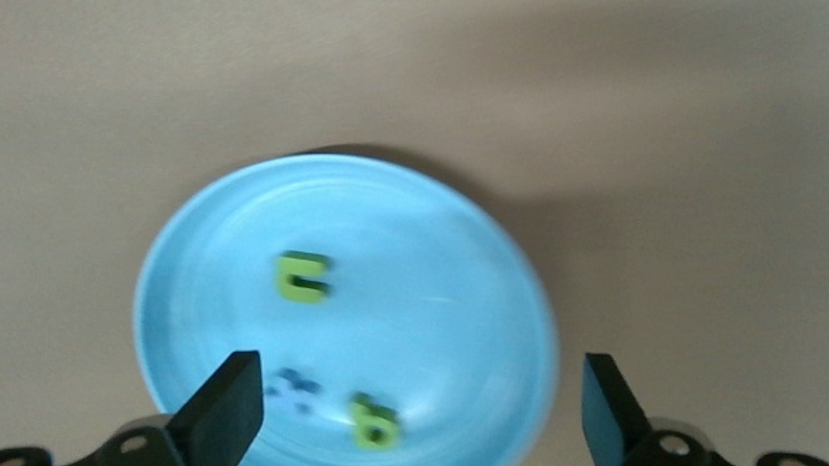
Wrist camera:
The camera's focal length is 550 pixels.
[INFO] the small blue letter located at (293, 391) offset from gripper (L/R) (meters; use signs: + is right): -0.076
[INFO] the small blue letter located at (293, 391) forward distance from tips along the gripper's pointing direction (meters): 0.119
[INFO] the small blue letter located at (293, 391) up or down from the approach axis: down
